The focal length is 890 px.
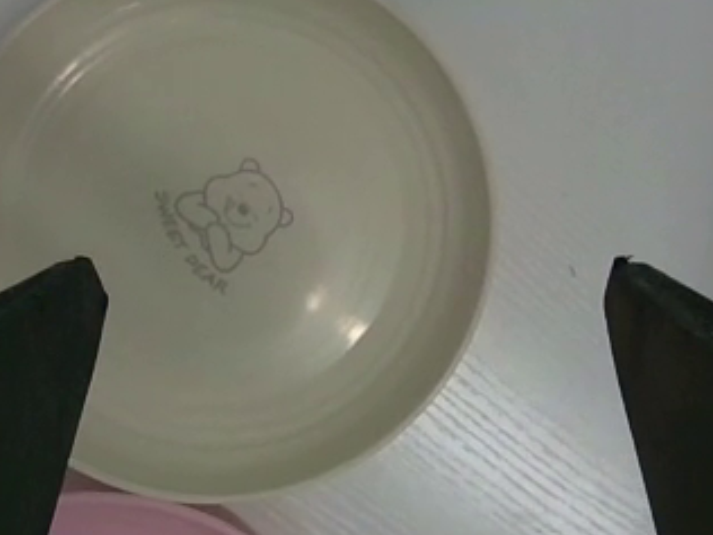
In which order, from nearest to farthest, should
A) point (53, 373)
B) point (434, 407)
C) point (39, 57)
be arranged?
point (53, 373)
point (39, 57)
point (434, 407)

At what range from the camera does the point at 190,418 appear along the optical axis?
332 millimetres

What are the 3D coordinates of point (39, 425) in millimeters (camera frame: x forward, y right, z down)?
(130, -45, 22)

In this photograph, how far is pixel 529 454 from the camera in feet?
1.18

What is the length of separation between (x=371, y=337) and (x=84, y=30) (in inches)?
6.15

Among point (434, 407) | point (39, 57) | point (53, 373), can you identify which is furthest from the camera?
point (434, 407)

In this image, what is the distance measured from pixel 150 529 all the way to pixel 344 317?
0.328ft

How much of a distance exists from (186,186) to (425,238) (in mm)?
94

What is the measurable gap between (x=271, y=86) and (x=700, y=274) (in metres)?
0.20

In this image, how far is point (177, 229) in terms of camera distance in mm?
333

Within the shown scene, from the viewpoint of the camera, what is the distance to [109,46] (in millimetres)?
325

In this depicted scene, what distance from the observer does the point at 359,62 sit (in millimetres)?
339

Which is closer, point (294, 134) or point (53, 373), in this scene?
point (53, 373)

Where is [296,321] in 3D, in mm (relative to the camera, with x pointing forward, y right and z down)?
(340, -22, 20)

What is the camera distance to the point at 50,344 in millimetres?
133

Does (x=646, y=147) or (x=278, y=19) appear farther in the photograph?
(x=646, y=147)

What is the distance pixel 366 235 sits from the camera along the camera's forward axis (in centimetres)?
34.4

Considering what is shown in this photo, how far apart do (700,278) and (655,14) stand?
0.12 metres

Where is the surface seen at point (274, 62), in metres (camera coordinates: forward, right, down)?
(0.337, -0.032, -0.079)

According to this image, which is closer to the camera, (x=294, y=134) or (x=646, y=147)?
(x=294, y=134)

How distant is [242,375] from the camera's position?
33.6 centimetres

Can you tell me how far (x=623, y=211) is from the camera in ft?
1.21
